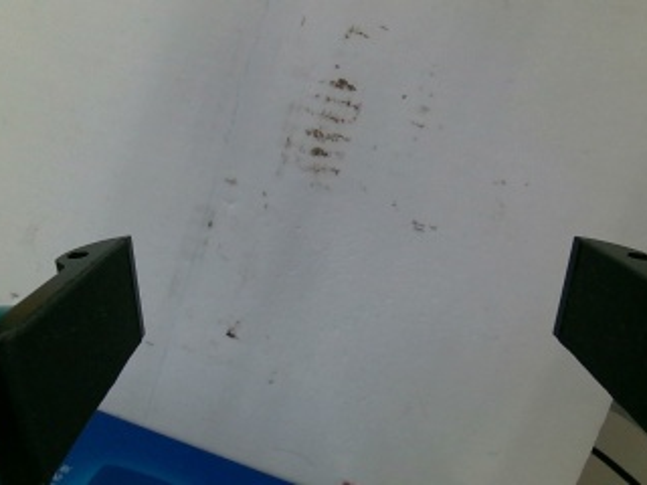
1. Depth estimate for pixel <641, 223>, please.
I'd say 28.7 centimetres.
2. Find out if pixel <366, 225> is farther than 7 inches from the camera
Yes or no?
Yes.
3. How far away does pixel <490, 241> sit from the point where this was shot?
It's 28.8 centimetres away.
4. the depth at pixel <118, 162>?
Maybe 28.6 centimetres.
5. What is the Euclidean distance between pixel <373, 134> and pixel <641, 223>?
About 18.2 centimetres, straight-line.
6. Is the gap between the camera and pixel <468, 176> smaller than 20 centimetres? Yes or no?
No.
